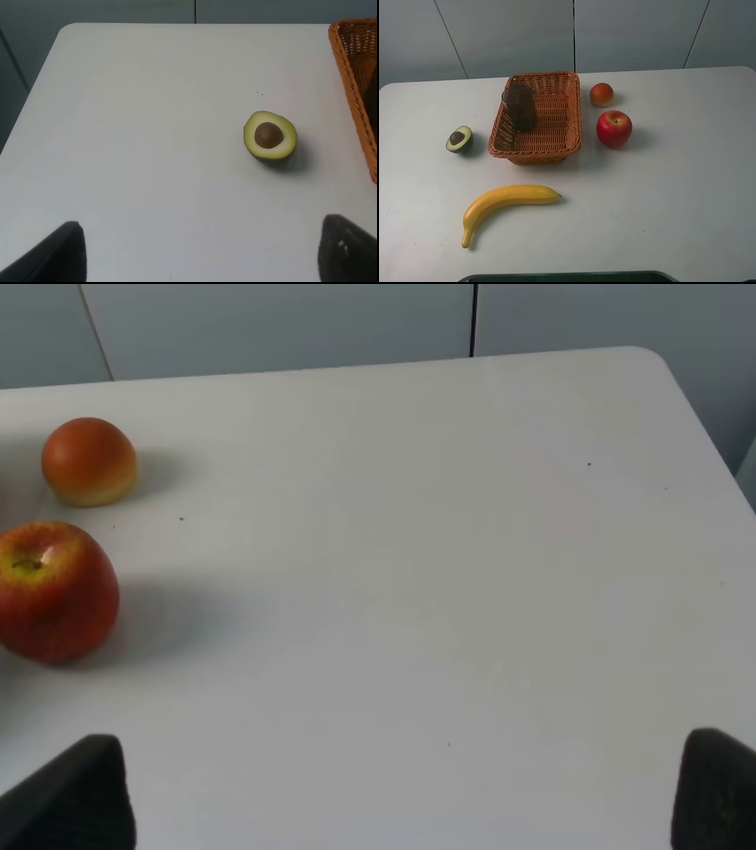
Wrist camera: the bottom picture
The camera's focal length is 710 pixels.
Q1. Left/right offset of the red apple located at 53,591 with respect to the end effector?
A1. Left 18.6 cm

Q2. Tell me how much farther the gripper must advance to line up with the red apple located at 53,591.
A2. 27.4 cm

